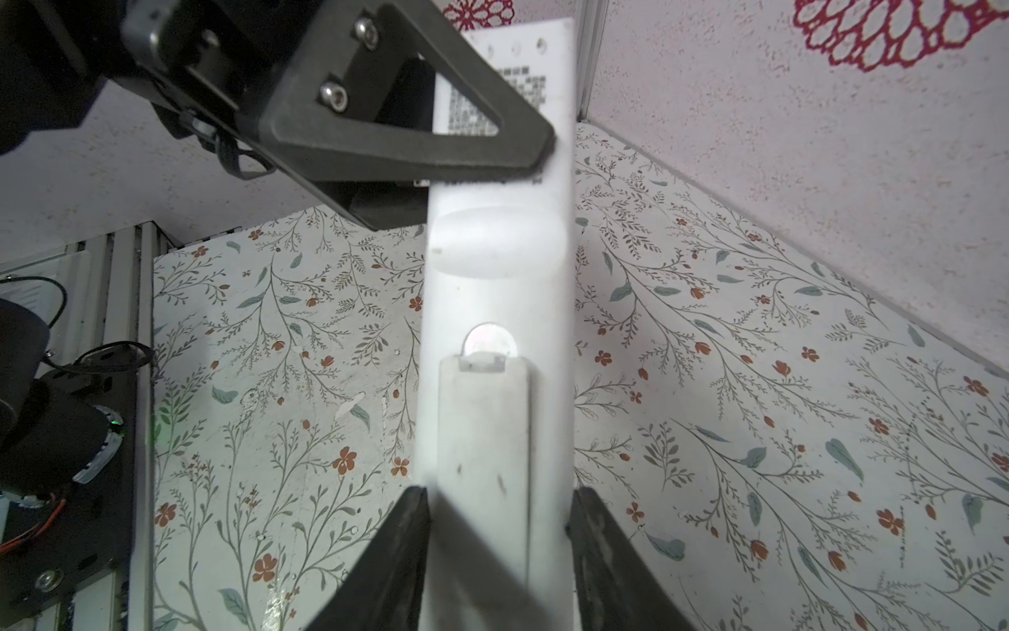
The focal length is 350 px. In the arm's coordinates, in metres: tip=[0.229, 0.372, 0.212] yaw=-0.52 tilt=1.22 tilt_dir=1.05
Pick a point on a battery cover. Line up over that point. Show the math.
Battery cover: pixel (484, 437)
Spot straight below the gripper: (496, 508)
Error right in the image ~ -0.002 m
Error up in the image ~ 0.012 m
Image right, in the arm's axes = (cos(yaw), sin(yaw)) = (cos(-0.52), sin(-0.52)) = (0.868, -0.497)
Image up, in the arm's axes = (-sin(yaw), cos(yaw)) = (0.497, 0.868)
Move = error right * image right + error up * image up = -0.002 * (0.868, -0.497) + 0.012 * (0.497, 0.868) = (0.004, 0.011) m
Target = tip + move = (0.229, 0.372) + (0.004, 0.011) = (0.233, 0.383) m
Distance to move = sqrt(0.004**2 + 0.011**2) = 0.012 m
Lined up before the move (within 0.02 m)? 0.012 < 0.02, so yes
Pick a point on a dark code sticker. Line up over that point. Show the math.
Dark code sticker: pixel (474, 104)
Spot straight below the gripper: (496, 508)
Error right in the image ~ -0.006 m
Error up in the image ~ 0.092 m
Image right, in the arm's axes = (cos(yaw), sin(yaw)) = (cos(-0.52), sin(-0.52)) = (0.868, -0.497)
Image up, in the arm's axes = (-sin(yaw), cos(yaw)) = (0.497, 0.868)
Move = error right * image right + error up * image up = -0.006 * (0.868, -0.497) + 0.092 * (0.497, 0.868) = (0.041, 0.083) m
Target = tip + move = (0.229, 0.372) + (0.041, 0.083) = (0.270, 0.455) m
Distance to move = sqrt(0.041**2 + 0.083**2) = 0.093 m
Lined up before the move (within 0.02 m)? 0.093 >= 0.02, so no
